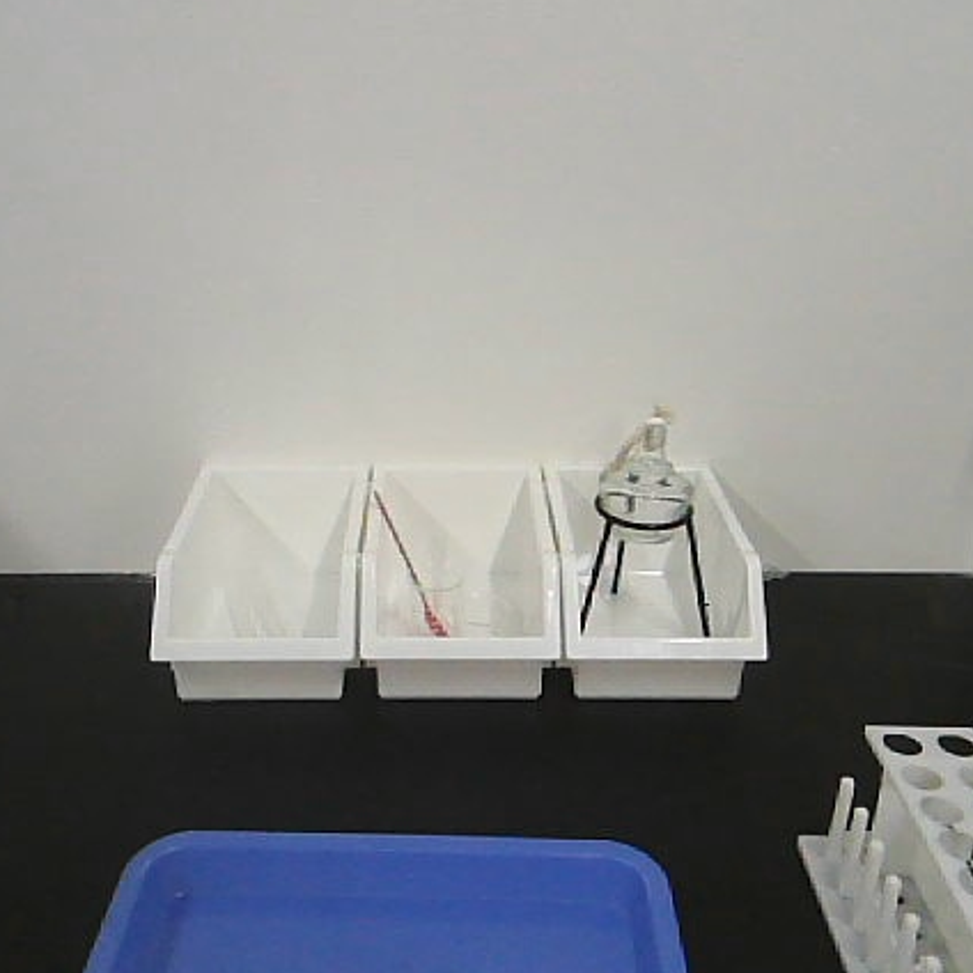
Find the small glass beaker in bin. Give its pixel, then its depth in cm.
(437, 609), 99.2 cm
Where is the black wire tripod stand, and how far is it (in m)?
(609, 524), 1.041 m
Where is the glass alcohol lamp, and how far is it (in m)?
(645, 512), 0.948 m
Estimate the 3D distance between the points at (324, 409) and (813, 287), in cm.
44.4
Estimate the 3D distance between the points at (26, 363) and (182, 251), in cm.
18.1
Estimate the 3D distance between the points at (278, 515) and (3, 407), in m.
0.267
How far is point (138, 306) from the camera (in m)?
0.981
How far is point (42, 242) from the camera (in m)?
0.967
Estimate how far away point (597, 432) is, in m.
1.032
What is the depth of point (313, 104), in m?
0.917
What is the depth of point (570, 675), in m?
0.889
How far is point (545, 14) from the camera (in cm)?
89.0
